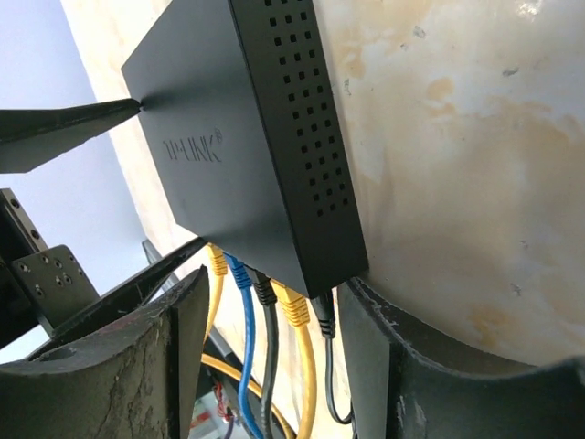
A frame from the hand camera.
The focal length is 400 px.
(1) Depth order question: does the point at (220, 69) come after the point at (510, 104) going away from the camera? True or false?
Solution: True
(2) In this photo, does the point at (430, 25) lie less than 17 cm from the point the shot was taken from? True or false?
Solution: True
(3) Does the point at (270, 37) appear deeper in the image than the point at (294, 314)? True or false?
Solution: False
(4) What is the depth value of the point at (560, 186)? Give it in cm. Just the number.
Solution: 7.3
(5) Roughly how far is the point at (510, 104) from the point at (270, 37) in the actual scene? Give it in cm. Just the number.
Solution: 6.1
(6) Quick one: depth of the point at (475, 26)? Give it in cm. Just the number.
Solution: 7.6
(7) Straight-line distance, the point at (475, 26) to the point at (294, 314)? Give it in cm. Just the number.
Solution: 12.8
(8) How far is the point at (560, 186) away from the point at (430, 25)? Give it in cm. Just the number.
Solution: 4.1
